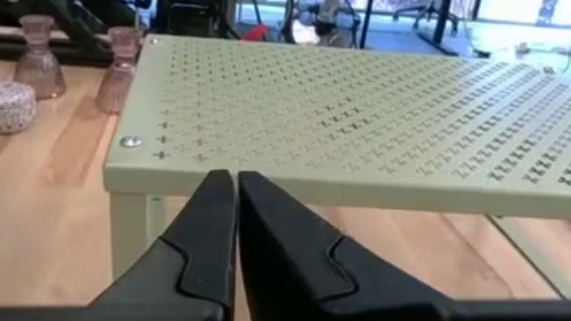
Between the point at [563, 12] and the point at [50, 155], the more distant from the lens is the point at [563, 12].
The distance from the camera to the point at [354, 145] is twenty-six centimetres.
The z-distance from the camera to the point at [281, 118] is twenty-eight centimetres.
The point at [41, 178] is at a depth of forty-three centimetres.
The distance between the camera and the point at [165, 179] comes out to twenty-one centimetres.
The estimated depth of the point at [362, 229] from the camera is forty-five centimetres.
